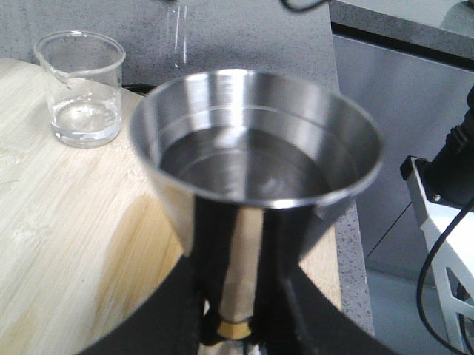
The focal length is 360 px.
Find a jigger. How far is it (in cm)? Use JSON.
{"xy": [255, 158], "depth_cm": 10.8}
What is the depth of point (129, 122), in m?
0.08
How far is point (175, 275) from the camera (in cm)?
8.4
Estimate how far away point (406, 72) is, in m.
0.73
